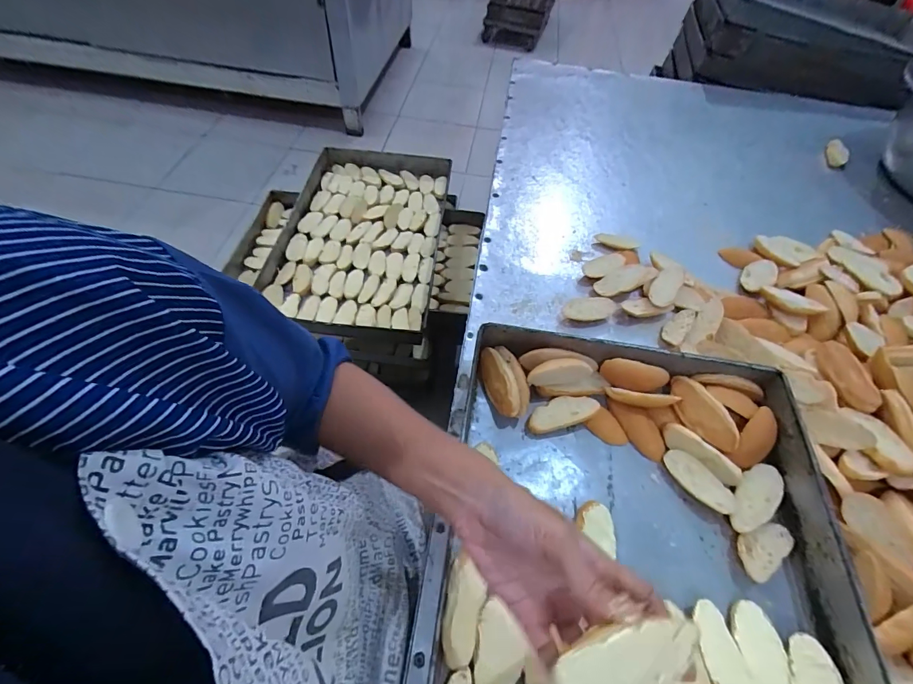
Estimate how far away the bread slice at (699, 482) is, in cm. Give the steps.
Edges: (666, 451), (733, 512)
Real span ≈ 10.0 cm
Span in pixels = √((733 - 666)² + (512 - 451)²) = 91 px
Focal length ≈ 410 px
Depth = focal length × real span / span in pixels = 410 × 10.0 / 91 = 45.1 cm
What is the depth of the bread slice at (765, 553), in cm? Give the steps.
Edges: (741, 564), (794, 539)
Real span ≈ 5.9 cm
Span in pixels = √((794 - 741)² + (564 - 539)²) = 59 px
Depth = focal length × real span / span in pixels = 410 × 5.9 / 59 = 41.0 cm
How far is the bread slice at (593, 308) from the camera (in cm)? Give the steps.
Edges: (561, 310), (617, 308)
Real span ≈ 8.0 cm
Span in pixels = √((617 - 561)² + (310 - 308)²) = 56 px
Depth = focal length × real span / span in pixels = 410 × 8.0 / 56 = 58.6 cm
